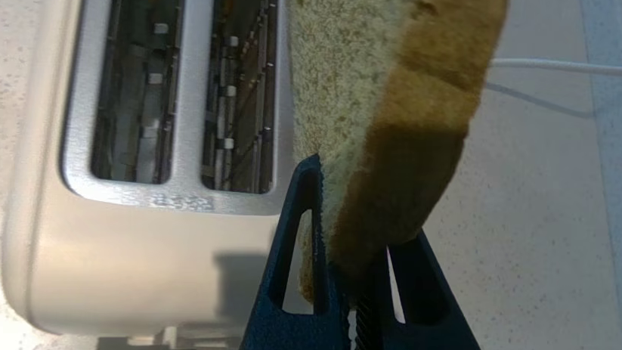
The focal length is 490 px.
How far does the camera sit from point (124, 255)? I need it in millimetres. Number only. 158
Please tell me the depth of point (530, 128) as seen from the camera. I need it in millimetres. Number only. 488
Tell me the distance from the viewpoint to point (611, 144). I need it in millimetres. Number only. 506
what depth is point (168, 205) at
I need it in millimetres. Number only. 164
